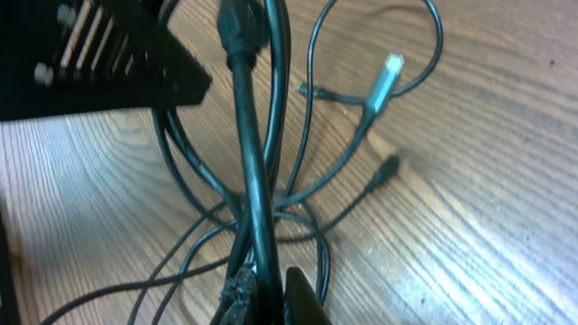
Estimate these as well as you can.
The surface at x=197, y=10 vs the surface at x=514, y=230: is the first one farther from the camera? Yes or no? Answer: Yes
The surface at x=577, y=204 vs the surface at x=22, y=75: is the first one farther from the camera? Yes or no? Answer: Yes
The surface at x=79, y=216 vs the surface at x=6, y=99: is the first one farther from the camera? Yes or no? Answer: Yes
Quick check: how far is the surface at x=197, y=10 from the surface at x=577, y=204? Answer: 42.7cm
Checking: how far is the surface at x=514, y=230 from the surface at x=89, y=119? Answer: 45.4cm
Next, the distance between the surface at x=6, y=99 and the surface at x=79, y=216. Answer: 31.6cm
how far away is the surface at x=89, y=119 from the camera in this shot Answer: 44.9cm
